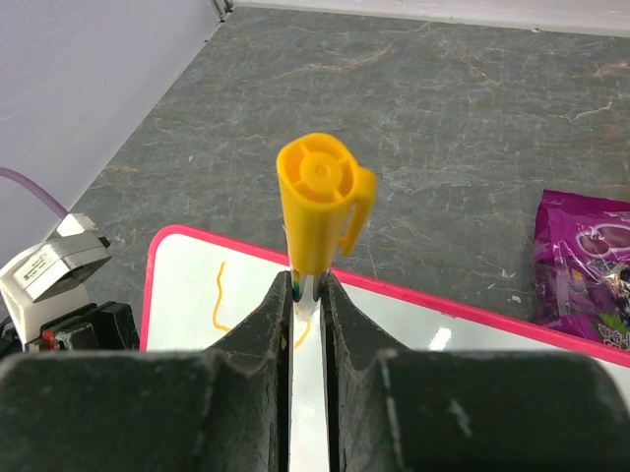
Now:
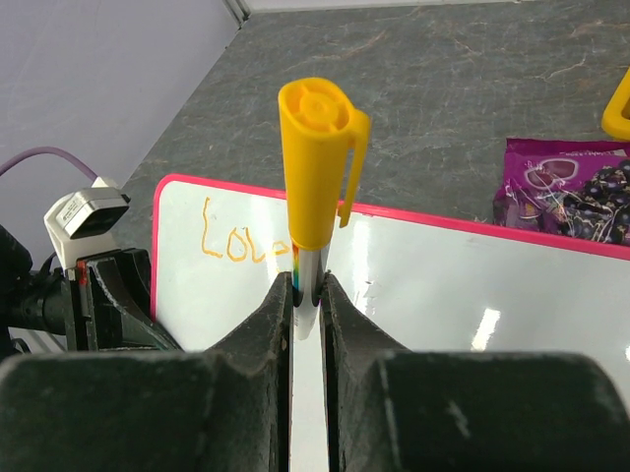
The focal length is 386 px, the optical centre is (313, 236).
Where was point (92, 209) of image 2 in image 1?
[67, 268]
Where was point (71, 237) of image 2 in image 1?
[34, 300]
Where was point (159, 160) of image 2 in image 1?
[128, 168]
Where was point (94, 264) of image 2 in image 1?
[67, 336]
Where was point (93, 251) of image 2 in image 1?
[61, 312]
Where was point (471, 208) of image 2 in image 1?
[497, 260]
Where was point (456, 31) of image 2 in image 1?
[471, 55]
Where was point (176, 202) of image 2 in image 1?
[178, 260]
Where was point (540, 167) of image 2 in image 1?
[595, 232]
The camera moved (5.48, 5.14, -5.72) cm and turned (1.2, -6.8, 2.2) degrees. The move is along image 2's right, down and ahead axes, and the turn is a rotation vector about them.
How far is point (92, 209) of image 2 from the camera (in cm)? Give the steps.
Same point in image 1: (67, 268)
Lens distortion: small
With the camera's turn undone = (67, 268) rotated by (-1.2, 6.8, -2.2) degrees = (128, 282)
Shift in y = 282 - 209 = 73 px
Pixels from centre = 282 - 236 = 46 px
Depth = (focal length × move down - pixels from centre × move ahead) / shift = (386 × 5.14 - 46 × (-5.72)) / 73 = (1984.04 - (-263.12)) / 73 = 2247.16 / 73 = 30.8 cm
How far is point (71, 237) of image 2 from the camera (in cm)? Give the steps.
Same point in image 1: (34, 300)
Lens distortion: small
With the camera's turn undone = (34, 300) rotated by (-1.2, 6.8, -2.2) degrees = (100, 312)
Shift in y = 312 - 237 = 75 px
Pixels from centre = 312 - 236 = 76 px
Depth = (focal length × move down - pixels from centre × move ahead) / shift = (386 × 5.14 - 76 × (-5.72)) / 75 = (1984.04 - (-434.72)) / 75 = 2418.76 / 75 = 32.3 cm
